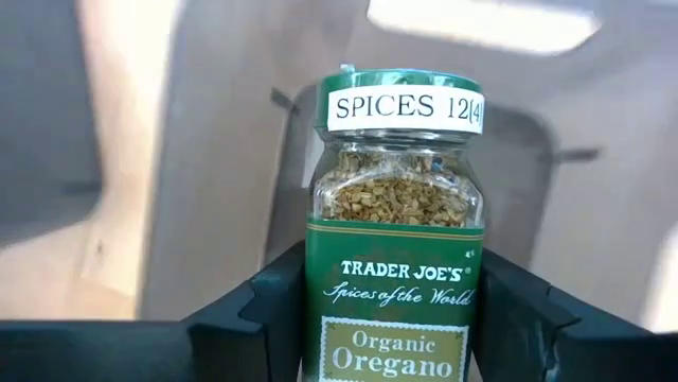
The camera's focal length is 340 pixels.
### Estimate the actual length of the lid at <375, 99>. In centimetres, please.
3.9

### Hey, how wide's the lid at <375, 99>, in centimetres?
1.2

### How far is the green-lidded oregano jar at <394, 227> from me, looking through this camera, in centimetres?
7.3

